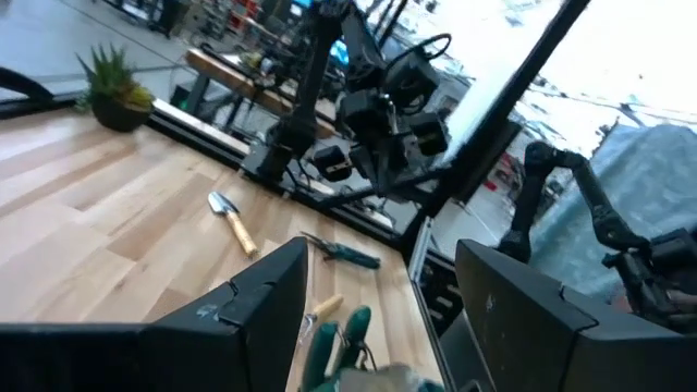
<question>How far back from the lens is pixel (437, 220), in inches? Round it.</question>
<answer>33 inches.</answer>
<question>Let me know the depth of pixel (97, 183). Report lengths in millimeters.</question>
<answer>499 millimeters.</answer>
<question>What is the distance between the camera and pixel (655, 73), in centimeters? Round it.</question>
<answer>293 centimeters.</answer>
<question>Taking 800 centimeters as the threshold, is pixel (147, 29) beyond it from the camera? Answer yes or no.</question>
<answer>No.</answer>
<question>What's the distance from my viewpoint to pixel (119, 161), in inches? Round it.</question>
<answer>23 inches.</answer>
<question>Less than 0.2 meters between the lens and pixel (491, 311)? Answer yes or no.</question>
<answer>Yes.</answer>
